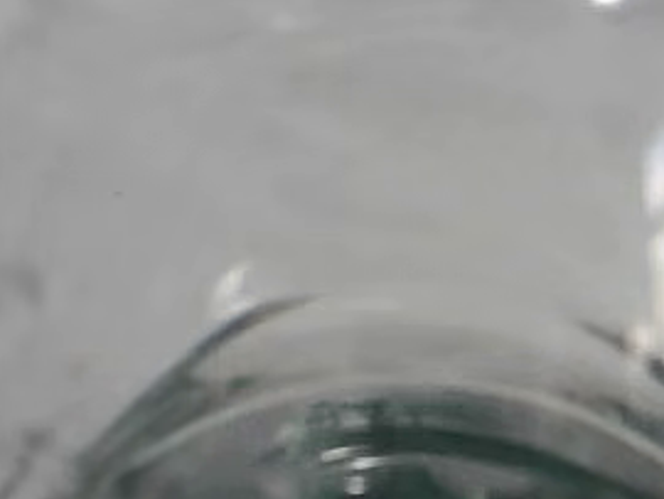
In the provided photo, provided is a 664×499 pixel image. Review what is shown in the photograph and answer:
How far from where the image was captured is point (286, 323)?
31.4 centimetres

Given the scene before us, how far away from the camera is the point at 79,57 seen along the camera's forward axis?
45.7cm

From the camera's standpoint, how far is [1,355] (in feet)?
0.981

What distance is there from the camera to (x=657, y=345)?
31.6 centimetres

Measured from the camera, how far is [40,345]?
0.995 feet

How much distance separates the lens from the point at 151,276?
338mm
